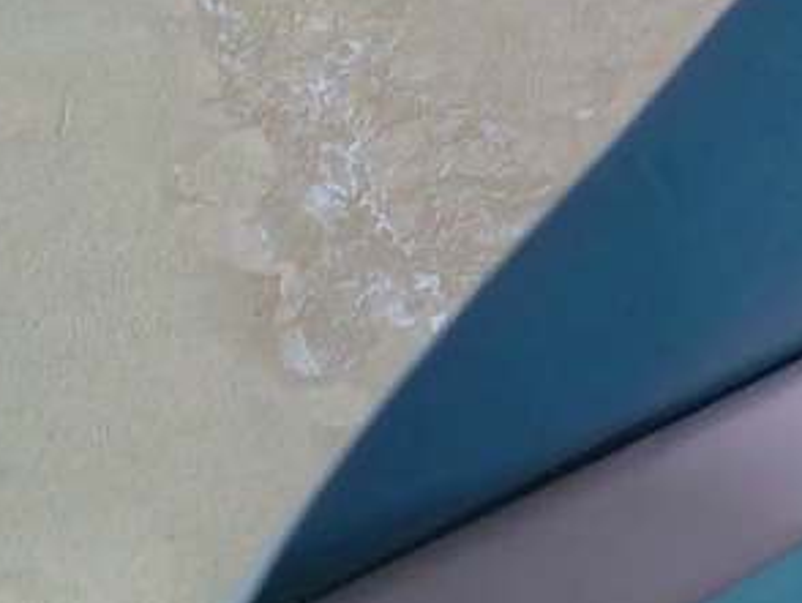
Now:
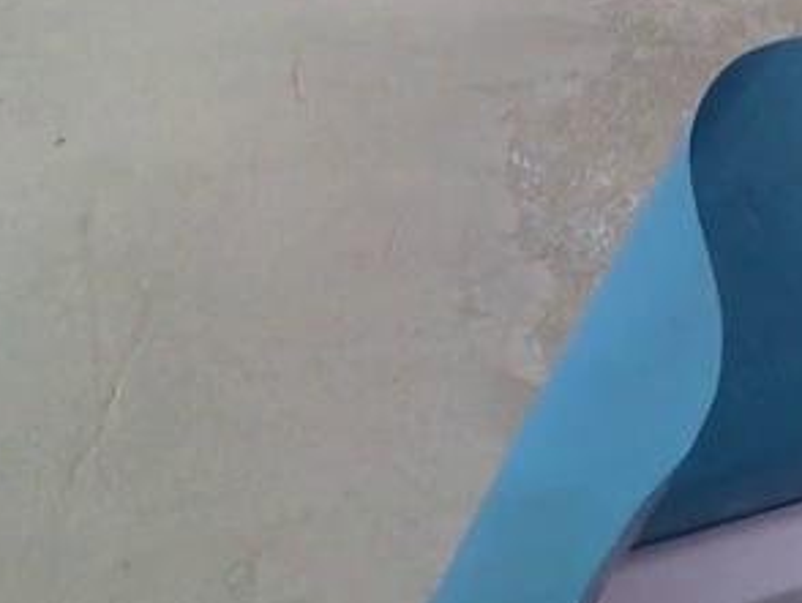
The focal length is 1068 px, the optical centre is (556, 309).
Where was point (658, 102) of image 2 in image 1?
out of view
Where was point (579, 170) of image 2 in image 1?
[287, 14]
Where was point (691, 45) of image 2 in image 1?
out of view
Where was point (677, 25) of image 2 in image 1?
out of view
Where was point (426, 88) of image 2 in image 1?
out of view
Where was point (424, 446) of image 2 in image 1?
[139, 365]
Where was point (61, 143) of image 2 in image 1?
out of view
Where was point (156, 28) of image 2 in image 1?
out of view
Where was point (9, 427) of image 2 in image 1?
out of view
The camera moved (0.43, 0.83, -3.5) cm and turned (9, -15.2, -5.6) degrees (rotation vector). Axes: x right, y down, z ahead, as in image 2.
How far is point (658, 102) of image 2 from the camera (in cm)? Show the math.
In image 1: out of view, so can't triangulate
Depth ≈ 33.5 cm
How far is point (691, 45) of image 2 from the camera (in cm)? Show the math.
In image 1: out of view, so can't triangulate
Depth ≈ 34.6 cm
